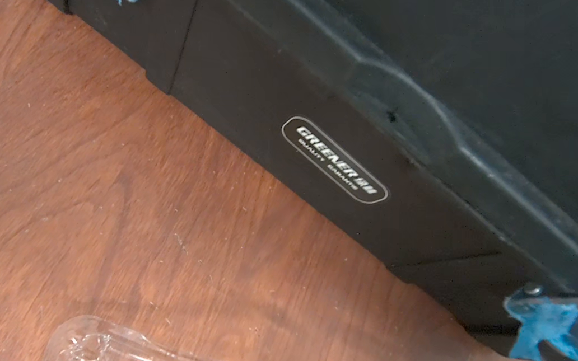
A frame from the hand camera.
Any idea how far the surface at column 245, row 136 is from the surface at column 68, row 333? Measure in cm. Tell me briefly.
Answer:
I'd say 13.5 cm.
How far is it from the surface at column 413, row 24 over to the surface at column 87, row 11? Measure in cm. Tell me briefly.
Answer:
I get 16.4 cm.
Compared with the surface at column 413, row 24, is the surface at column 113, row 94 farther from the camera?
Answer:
yes
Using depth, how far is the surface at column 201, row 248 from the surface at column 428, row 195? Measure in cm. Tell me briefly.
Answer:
11.4 cm or so.
